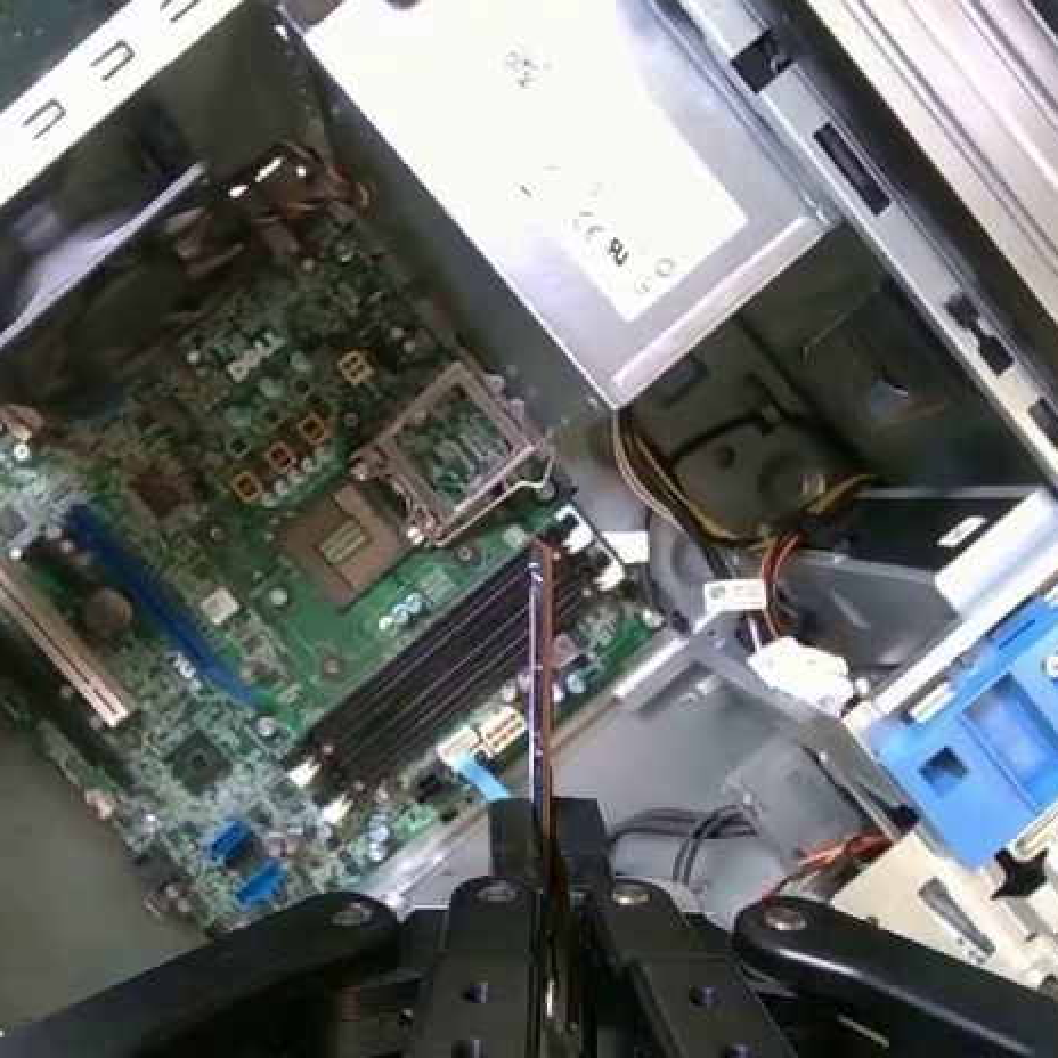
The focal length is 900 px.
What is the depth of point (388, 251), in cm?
37.9
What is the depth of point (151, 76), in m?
0.220
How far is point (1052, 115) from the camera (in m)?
0.226
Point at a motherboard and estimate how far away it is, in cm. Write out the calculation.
Position in the image: (238, 587)
Opposite edges: (65, 771), (507, 398)
Size in the image = √((507 − 65)² + (771 − 398)²) = 578 px
Physical size ≈ 24.7 cm
Distance = focal length × physical size / size in the image = 900 × 24.7 / 578 = 38.5 cm
